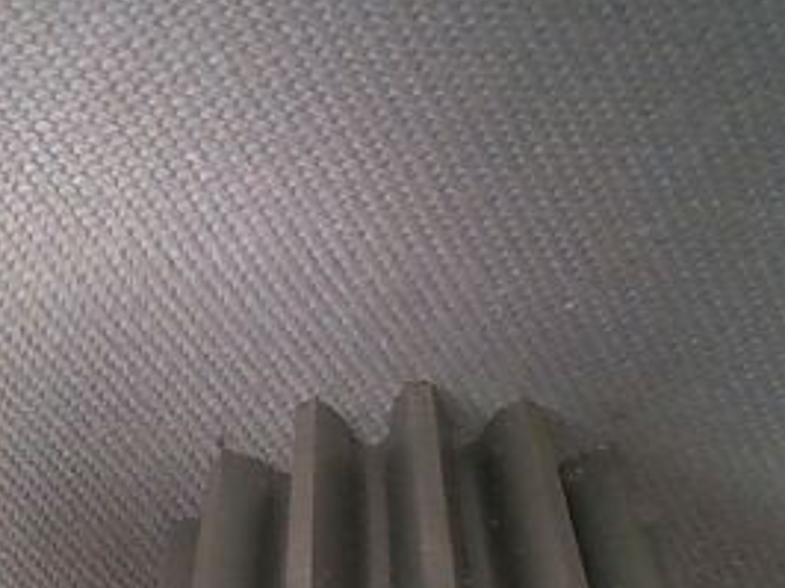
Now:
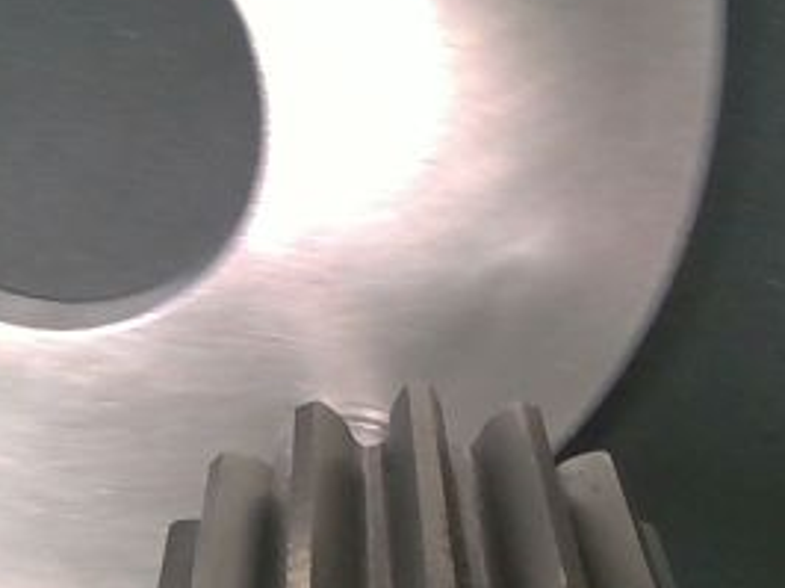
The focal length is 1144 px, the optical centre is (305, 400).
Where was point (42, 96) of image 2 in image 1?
out of view
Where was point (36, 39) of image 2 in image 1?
out of view
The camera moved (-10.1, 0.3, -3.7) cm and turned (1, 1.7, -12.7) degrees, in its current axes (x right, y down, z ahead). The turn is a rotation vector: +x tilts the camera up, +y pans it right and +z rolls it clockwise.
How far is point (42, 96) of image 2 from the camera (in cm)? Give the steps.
Same point in image 1: out of view, so can't triangulate
Depth ~ 11.9 cm
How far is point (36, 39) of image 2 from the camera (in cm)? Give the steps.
Same point in image 1: out of view, so can't triangulate
Depth ~ 11.6 cm
